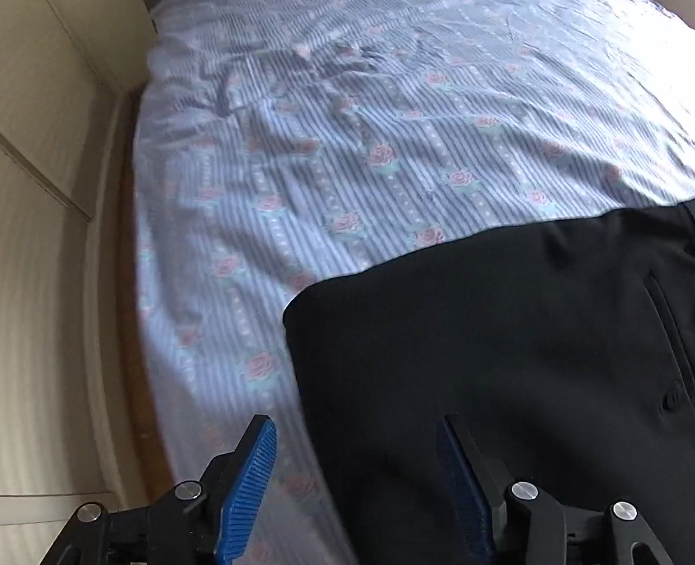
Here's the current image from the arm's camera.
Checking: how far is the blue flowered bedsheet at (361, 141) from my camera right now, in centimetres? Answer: It's 27.6 cm away.
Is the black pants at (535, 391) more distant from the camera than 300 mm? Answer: No
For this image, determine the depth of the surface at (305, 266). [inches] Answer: About 9.3 in.
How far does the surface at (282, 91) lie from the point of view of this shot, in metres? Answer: 0.329 m from the camera.
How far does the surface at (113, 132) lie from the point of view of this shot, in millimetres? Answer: The depth is 1126 mm.
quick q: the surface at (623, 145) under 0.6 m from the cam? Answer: Yes
